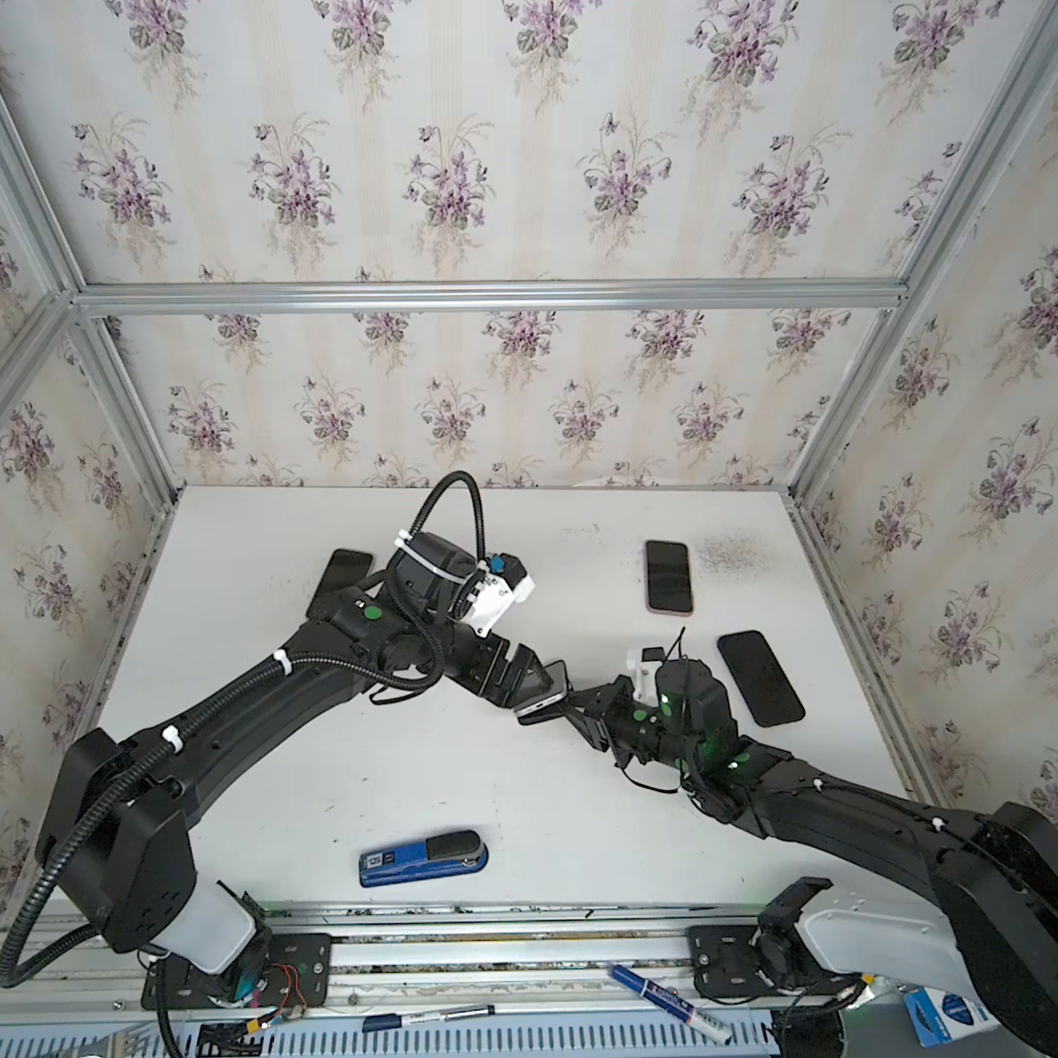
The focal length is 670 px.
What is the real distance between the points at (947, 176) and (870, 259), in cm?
12.5
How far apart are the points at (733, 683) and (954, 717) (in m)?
0.291
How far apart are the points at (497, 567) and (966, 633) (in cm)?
68.0
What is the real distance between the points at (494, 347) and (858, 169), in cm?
54.7
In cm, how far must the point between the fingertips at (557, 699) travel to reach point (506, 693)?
19.2
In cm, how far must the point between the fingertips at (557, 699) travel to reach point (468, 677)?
20.0
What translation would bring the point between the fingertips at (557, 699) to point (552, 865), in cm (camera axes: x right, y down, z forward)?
-0.9, 20.1, -1.8
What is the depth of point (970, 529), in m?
0.907
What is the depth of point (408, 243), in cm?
98.0
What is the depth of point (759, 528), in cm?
119.8
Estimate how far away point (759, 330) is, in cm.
107.5
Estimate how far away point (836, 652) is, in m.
1.028
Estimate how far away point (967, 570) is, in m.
0.915
